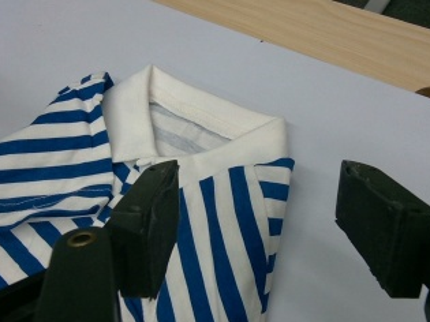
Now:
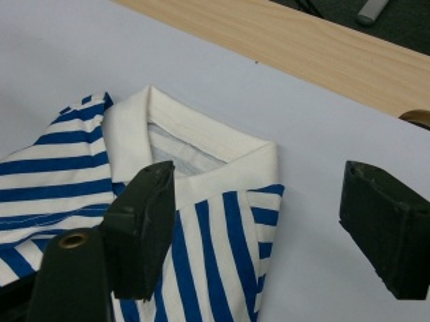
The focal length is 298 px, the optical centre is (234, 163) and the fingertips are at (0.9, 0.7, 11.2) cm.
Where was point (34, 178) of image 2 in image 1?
[32, 158]
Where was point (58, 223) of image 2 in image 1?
[55, 204]
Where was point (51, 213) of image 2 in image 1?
[48, 195]
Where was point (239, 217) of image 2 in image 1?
[247, 192]
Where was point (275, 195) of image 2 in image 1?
[284, 169]
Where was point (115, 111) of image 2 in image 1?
[115, 91]
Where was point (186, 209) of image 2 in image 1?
[190, 186]
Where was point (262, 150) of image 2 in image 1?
[269, 126]
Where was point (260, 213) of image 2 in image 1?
[269, 188]
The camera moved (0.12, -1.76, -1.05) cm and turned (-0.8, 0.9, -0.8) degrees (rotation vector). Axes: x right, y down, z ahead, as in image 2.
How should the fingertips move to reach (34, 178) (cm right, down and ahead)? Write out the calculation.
Match in image 1: (32, 158)
Lens distortion: small
Corrected for the turn = (32, 158) rotated by (0.8, -0.9, 0.8) degrees = (25, 151)
Parallax in y = 151 - 178 = -27 px
Pixels from centre = 151 - 163 = -12 px
Depth = (focal length × move down - pixels from centre × move ahead) / parallax = (298 × (-1.76) - (-12) × (-1.05)) / (-27) = (-524.48 - 12.6) / (-27) = -537.08 / (-27) = 19.9 cm
Right of the camera = (x - centre x) × depth / focal length = (34 - 234) × 19.9 / 298 = -13.4 cm
Down from the camera = (y - centre y) × depth / focal length = (178 - 163) × 19.9 / 298 = 1.0 cm
Offset = (right, down, depth) - fingertips = (-13.4, 1.0, 19.9) - (0.9, 0.7, 11.2) = (-14.3, 0.3, 8.7) cm
Between the fingers? no
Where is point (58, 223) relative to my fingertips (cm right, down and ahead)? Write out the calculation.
Match in image 1: (55, 204)
Lens distortion: small
Corrected for the turn = (55, 204) rotated by (0.8, -0.9, 0.8) degrees = (48, 198)
Parallax in y = 198 - 223 = -25 px
Pixels from centre = 198 - 163 = 35 px
Depth = (focal length × move down - pixels from centre × move ahead) / parallax = (298 × (-1.76) - 35 × (-1.05)) / (-25) = (-524.48 - (-36.75)) / (-25) = -487.73 / (-25) = 19.5 cm
Right of the camera = (x - centre x) × depth / focal length = (58 - 234) × 19.5 / 298 = -11.5 cm
Down from the camera = (y - centre y) × depth / focal length = (223 - 163) × 19.5 / 298 = 3.9 cm
Offset = (right, down, depth) - fingertips = (-11.5, 3.9, 19.5) - (0.9, 0.7, 11.2) = (-12.4, 3.2, 8.3) cm
Between the fingers? no
